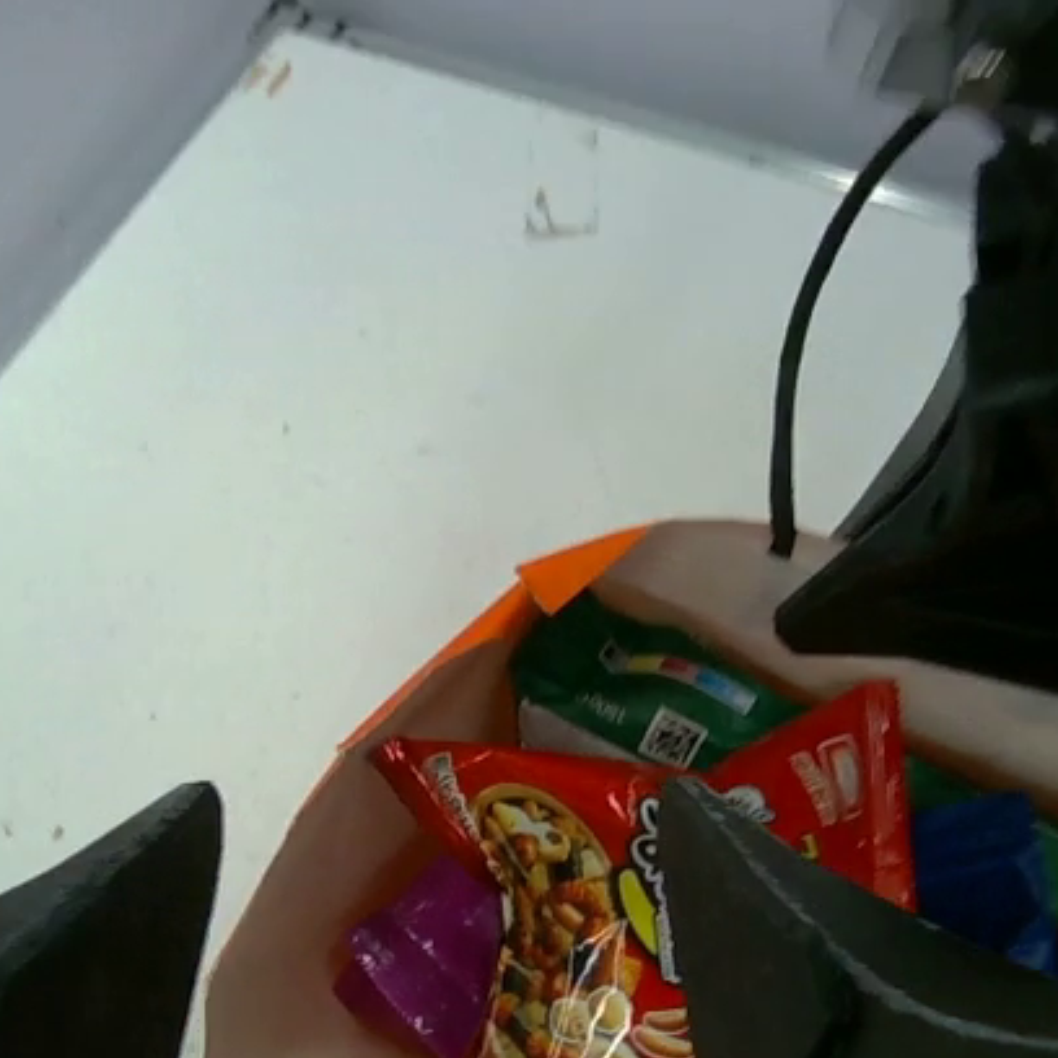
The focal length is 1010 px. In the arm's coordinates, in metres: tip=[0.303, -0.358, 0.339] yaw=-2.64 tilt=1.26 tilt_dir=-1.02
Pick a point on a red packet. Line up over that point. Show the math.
Red packet: pixel (589, 963)
Where the gripper would land: (513, 906)
Gap right in the image ≈ 0.018 m
Gap up in the image ≈ -0.013 m
Image right, in the arm's axes = (cos(yaw), sin(yaw)) = (cos(-2.64), sin(-2.64)) = (-0.877, -0.481)
Image up, in the arm's axes = (-sin(yaw), cos(yaw)) = (0.481, -0.877)
Move = gap right × image right + gap up × image up = 0.018 × (-0.877, -0.481) + (-0.013) × (0.481, -0.877) = (-0.022, 0.003) m
Goal = tip + move = (0.303, -0.358) + (-0.022, 0.003) = (0.281, -0.355) m
Length of the move = √((-0.022)² + 0.003²) = 0.022 m
Lined up already (within 0.02 m)? 0.022 ≥ 0.02, so no
